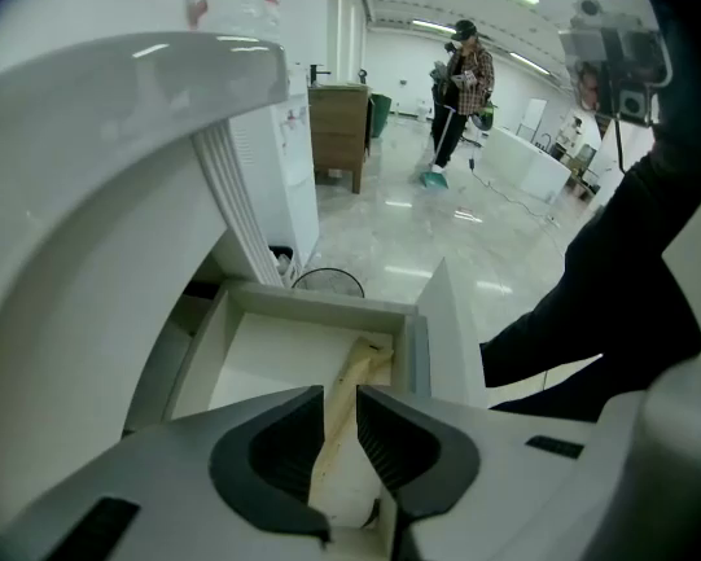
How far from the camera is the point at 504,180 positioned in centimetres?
220.9

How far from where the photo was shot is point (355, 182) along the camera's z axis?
4.633 feet

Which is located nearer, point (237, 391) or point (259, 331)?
point (237, 391)

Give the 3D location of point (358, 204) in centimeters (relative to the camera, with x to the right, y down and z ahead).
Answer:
(5.9, -56.5, 139.2)

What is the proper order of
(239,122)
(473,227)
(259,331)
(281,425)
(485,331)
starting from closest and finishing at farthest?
(281,425) < (259,331) < (239,122) < (485,331) < (473,227)

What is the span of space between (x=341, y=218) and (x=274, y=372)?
1186 mm

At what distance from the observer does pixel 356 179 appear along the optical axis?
4.578 feet

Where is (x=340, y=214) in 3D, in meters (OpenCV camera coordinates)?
(-0.069, -0.452, 1.296)

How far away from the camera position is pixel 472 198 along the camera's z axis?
5.425ft

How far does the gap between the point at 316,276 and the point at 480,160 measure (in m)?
3.540

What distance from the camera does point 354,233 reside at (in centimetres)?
118.7

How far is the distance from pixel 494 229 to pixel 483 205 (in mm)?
389

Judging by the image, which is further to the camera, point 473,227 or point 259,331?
point 473,227

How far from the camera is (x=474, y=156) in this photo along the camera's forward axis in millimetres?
2692

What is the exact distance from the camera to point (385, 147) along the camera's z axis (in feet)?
7.529

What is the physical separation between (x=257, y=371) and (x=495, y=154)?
4.127 m

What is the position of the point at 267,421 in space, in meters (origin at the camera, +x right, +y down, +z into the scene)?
(-0.033, 0.057, 0.063)

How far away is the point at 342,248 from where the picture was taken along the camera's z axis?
3.633 feet

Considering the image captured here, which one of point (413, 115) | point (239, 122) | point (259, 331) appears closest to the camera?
point (259, 331)

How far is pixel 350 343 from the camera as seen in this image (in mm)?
241

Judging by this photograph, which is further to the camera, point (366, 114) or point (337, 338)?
point (366, 114)

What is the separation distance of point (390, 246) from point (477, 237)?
71.3 centimetres

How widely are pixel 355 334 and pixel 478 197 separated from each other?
2.134 m
